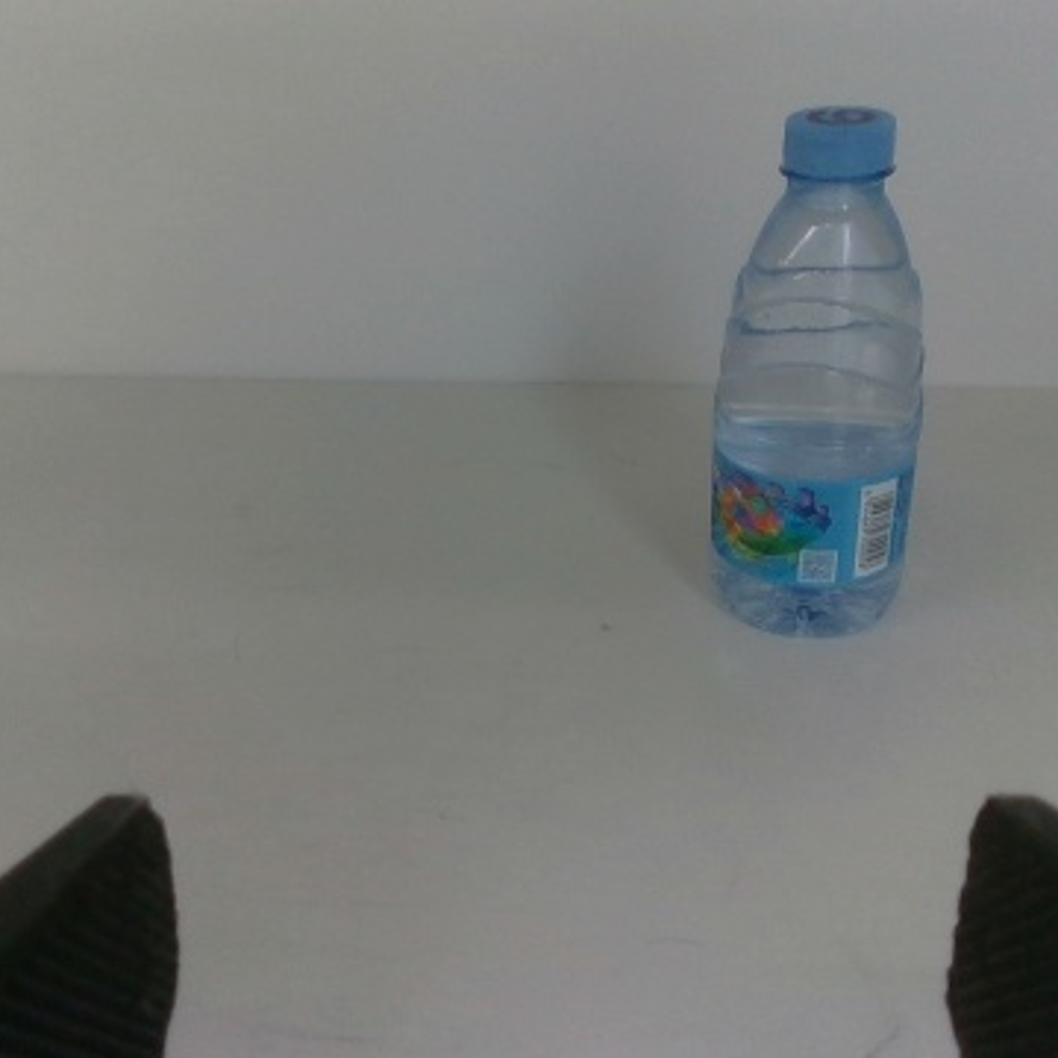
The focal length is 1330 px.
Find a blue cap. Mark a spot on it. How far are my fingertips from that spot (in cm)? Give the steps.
Where the fingertips would meet: pixel (573, 880), depth ~ 11.9 cm
Blue cap: pixel (841, 136), depth ~ 37.5 cm
Forward = object depth - fingertip depth = 37.5 - 11.9 = 25.6 cm
Right of the fingertips ~ 9.0 cm
Down from the fingertips ~ -14.1 cm
Distance = sqrt(forward**2 + right**2 + down**2) = sqrt(25.6**2 + 9.0**2 + (-14.1)**2) = 30.6 cm
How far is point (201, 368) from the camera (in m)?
0.678
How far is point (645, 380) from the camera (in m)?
0.654
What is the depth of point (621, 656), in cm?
44.4
